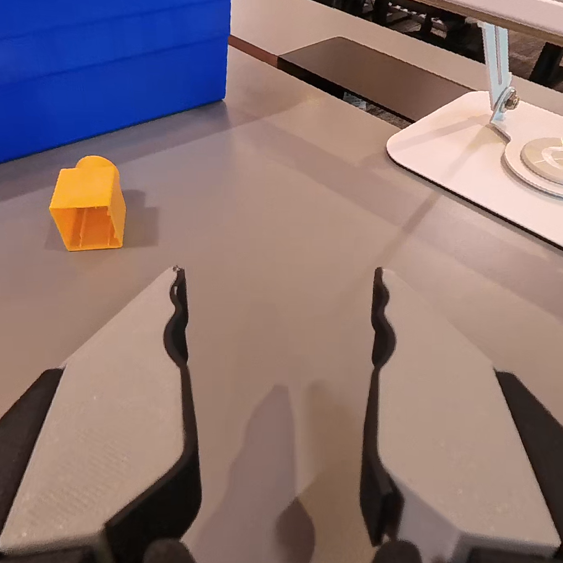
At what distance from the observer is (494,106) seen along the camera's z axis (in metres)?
0.37

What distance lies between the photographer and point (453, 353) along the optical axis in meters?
0.10

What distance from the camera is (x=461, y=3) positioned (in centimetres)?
23.1

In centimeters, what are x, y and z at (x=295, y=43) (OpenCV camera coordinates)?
(1.5, -25.3, 50.0)

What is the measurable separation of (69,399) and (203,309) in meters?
0.16

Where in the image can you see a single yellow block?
(88, 208)

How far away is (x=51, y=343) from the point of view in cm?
21.8

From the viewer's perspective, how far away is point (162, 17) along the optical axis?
323 millimetres

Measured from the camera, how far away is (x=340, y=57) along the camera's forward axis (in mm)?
480

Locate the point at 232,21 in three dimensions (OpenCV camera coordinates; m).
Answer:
(-0.057, -0.297, 0.539)

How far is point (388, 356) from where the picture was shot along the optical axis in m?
0.10

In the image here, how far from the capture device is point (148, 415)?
7.9cm

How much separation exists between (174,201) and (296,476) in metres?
0.20
